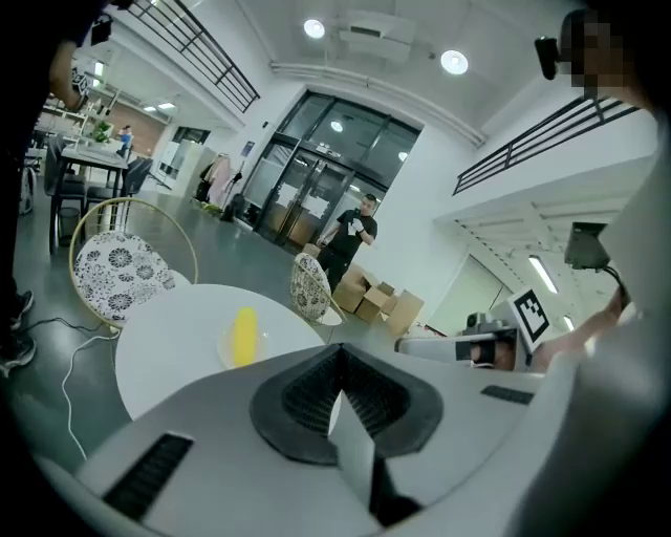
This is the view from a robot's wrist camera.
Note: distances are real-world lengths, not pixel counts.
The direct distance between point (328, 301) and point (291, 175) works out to 4.1 meters.
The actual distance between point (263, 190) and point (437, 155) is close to 4.6 meters.
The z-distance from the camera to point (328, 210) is 3.7 meters.
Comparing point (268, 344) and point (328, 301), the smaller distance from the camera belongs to point (268, 344).
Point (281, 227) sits 3.9 meters from the camera.
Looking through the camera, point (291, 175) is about 3.7 meters away.
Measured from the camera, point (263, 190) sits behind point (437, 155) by 0.9 meters.
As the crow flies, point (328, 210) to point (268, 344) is 3.7 meters.
